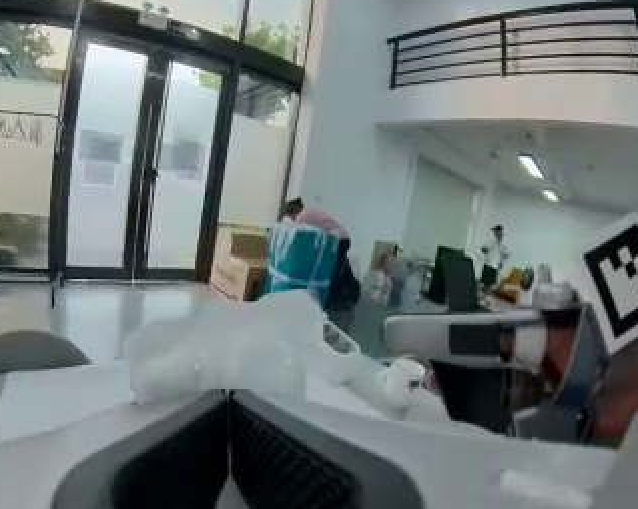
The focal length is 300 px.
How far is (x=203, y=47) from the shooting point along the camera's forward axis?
7.863ft

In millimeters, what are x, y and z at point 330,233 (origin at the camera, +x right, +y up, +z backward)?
(96, 176, -2610)

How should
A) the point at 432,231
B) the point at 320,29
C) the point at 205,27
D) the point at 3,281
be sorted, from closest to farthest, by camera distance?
the point at 3,281
the point at 205,27
the point at 320,29
the point at 432,231

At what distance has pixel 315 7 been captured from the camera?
10.103 ft

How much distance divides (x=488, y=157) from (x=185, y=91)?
14.927 feet

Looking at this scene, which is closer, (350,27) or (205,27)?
(205,27)

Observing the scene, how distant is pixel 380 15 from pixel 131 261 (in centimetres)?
438.5

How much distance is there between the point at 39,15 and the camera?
4.348 feet

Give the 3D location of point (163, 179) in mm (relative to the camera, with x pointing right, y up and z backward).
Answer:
(-1437, 723, -2541)

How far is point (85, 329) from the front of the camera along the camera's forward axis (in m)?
1.600

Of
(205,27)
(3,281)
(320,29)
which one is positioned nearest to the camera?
(3,281)

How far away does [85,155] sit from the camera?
1.981 meters

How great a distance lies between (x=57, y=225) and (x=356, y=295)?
326.5 cm

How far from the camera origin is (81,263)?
2.181m

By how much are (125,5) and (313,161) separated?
2.520 metres

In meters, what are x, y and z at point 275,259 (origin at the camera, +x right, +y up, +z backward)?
(-0.350, -0.044, -2.511)

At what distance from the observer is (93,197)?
2.125 metres

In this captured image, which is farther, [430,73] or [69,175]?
[430,73]

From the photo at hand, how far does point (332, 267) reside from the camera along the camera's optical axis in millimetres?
2690

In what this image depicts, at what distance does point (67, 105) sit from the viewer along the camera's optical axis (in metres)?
1.742

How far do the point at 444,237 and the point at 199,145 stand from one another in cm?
476.3

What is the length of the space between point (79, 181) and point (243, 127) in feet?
5.808

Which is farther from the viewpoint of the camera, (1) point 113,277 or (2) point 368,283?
(2) point 368,283
